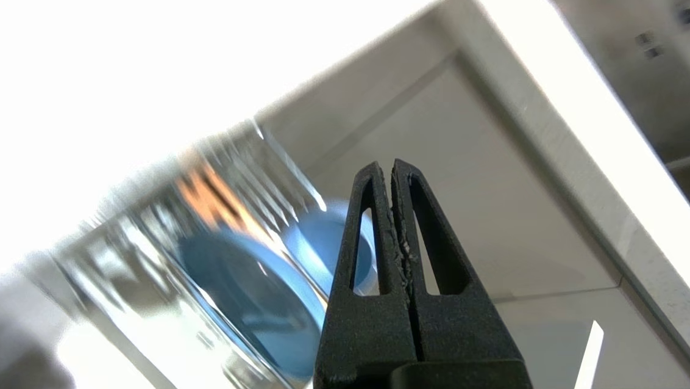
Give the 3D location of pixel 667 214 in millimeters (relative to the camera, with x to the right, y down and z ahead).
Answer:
(314, 19, 368)

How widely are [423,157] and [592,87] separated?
0.615ft

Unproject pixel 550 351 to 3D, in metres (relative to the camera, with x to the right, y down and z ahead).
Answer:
(0.215, 0.165, 0.406)

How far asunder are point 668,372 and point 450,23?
0.466 metres

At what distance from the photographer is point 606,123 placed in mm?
358

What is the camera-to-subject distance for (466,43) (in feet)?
1.147

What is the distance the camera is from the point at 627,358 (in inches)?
18.34

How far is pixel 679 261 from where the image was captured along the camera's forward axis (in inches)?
14.38

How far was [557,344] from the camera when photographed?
0.405 meters

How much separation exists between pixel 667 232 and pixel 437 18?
0.299 m

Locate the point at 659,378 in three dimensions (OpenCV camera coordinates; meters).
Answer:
(0.375, 0.220, 0.454)

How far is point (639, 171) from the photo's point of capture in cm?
36.3

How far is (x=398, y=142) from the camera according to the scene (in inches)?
19.02

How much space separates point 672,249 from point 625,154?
103 mm

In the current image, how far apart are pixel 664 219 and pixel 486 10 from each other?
263mm

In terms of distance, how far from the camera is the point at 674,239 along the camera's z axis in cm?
36.6

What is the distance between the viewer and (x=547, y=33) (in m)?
0.347
